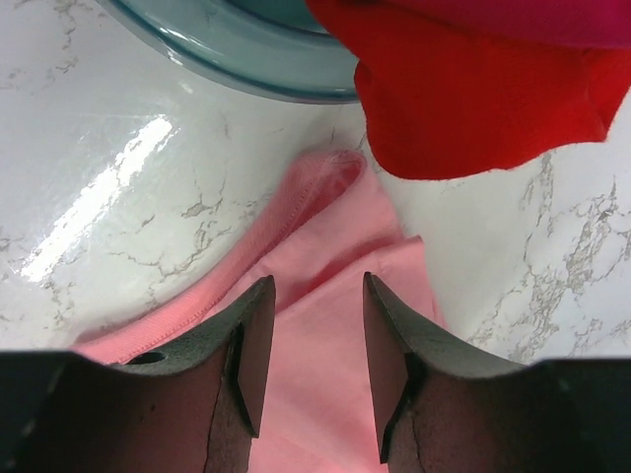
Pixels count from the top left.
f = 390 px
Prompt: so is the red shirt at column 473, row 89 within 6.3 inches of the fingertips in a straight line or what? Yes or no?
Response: yes

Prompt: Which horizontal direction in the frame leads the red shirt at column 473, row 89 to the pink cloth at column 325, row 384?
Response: left

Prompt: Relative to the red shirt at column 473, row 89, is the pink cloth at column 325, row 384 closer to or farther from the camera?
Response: farther

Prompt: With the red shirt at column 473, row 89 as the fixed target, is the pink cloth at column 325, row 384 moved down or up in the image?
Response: up

